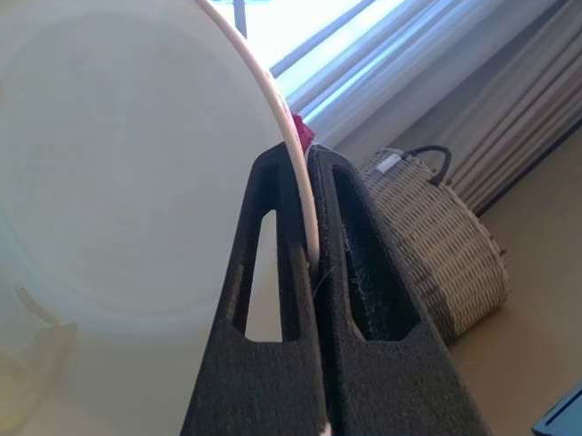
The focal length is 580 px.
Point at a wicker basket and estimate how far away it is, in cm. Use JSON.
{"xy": [443, 243], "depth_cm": 123.7}
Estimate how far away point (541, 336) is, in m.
1.21
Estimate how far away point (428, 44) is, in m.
1.66
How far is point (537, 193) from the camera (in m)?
1.59
